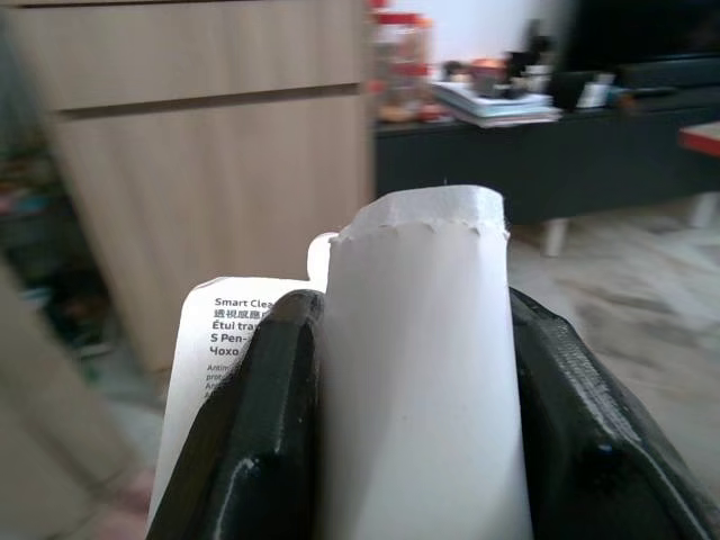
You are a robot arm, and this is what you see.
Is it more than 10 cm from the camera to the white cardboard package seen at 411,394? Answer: no
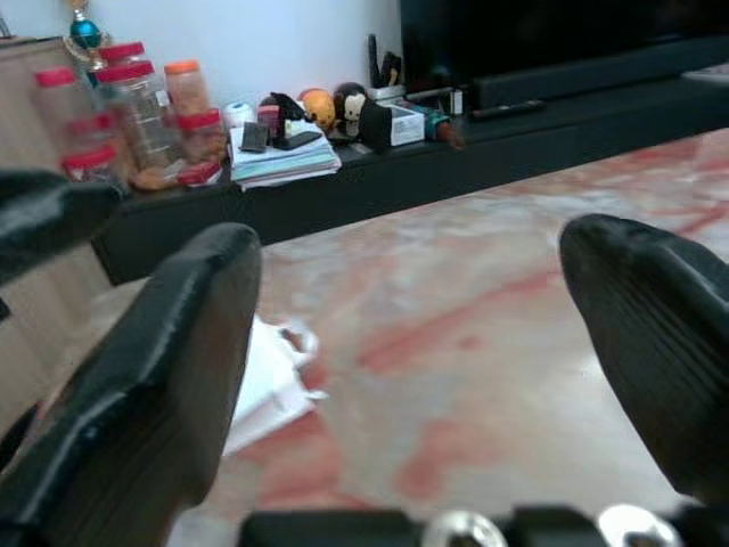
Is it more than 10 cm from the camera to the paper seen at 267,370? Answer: yes
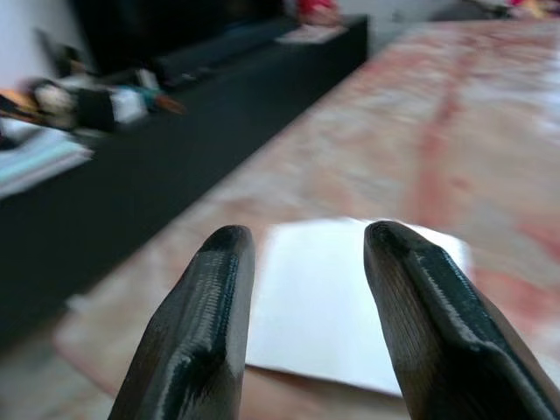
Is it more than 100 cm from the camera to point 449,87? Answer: no
